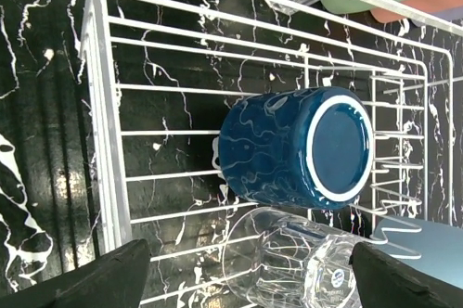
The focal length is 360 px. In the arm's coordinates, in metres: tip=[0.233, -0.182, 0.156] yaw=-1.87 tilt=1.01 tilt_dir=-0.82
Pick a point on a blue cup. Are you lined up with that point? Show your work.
Blue cup: pixel (296, 148)
Spot straight below the gripper: (124, 219)
Gap right in the picture: about 0.068 m
Gap up in the picture: about 0.048 m
Picture right, in the arm's axes = (cos(yaw), sin(yaw)) = (cos(-1.87), sin(-1.87)) = (-0.295, -0.956)
Picture up, in the arm's axes = (-sin(yaw), cos(yaw)) = (0.956, -0.295)
Move = gap right * picture right + gap up * picture up = 0.068 * (-0.295, -0.956) + 0.048 * (0.956, -0.295) = (0.026, -0.079) m
Target = tip + move = (0.233, -0.182) + (0.026, -0.079) = (0.259, -0.261) m
Length of the move = sqrt(0.026^2 + (-0.079)^2) = 0.083 m
Lined up (within 0.02 m)? 0.083 >= 0.02, so no
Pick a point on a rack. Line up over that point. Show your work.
Rack: pixel (253, 54)
Spot straight below the gripper: (124, 219)
Gap right in the picture: about 0.116 m
Gap up in the picture: about 0.146 m
Picture right, in the arm's axes = (cos(yaw), sin(yaw)) = (cos(-1.87), sin(-1.87)) = (-0.295, -0.956)
Picture up, in the arm's axes = (-sin(yaw), cos(yaw)) = (0.956, -0.295)
Move = gap right * picture right + gap up * picture up = 0.116 * (-0.295, -0.956) + 0.146 * (0.956, -0.295) = (0.105, -0.154) m
Target = tip + move = (0.233, -0.182) + (0.105, -0.154) = (0.338, -0.336) m
Length of the move = sqrt(0.105^2 + (-0.154)^2) = 0.186 m
Already lined up (within 0.02 m)? 0.186 >= 0.02, so no
